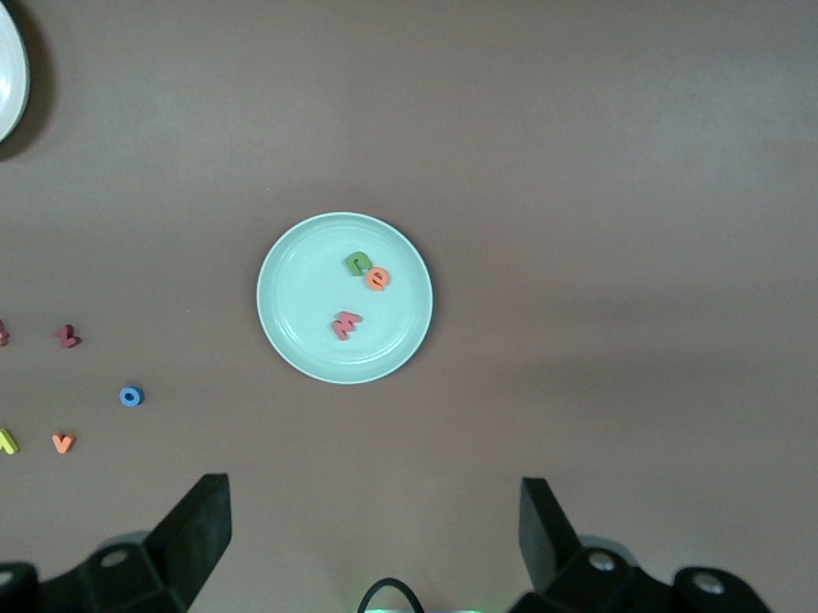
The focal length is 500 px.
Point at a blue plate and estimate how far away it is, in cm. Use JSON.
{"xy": [308, 284], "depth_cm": 57.5}
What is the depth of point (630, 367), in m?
0.60
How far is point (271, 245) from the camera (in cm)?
57.0
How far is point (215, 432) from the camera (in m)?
0.62
